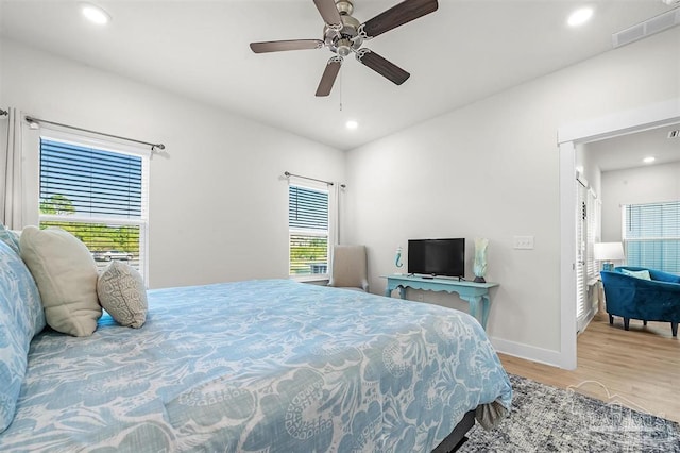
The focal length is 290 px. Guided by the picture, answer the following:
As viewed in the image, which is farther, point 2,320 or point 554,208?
point 554,208

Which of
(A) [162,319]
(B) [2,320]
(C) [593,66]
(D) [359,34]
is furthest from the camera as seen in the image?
(C) [593,66]

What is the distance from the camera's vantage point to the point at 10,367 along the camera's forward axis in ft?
2.09

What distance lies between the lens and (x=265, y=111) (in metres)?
3.57

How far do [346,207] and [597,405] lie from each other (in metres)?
3.69

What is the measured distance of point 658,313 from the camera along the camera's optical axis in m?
3.62

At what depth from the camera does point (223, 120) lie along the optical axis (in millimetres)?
3523

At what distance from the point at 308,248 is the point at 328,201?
84cm

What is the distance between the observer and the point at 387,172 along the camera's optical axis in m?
4.35

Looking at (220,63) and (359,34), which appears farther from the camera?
(220,63)

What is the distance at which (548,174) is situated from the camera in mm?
2826

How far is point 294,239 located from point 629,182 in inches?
254

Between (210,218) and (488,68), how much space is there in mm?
3283

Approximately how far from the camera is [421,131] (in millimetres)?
3934

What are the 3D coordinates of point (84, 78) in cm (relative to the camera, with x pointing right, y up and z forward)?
(-234, 136, 265)

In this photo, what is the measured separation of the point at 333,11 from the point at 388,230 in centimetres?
301

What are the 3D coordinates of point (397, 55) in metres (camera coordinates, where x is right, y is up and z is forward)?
(0.51, 1.51, 2.57)

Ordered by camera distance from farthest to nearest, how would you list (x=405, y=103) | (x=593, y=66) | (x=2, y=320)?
(x=405, y=103) > (x=593, y=66) > (x=2, y=320)

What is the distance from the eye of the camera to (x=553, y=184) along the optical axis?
9.17 ft

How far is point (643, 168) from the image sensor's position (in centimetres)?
541

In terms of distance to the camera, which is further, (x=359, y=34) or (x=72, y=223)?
(x=72, y=223)

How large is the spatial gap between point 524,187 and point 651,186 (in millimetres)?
4510

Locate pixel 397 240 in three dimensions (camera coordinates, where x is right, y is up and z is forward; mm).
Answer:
(835, -207, 4180)
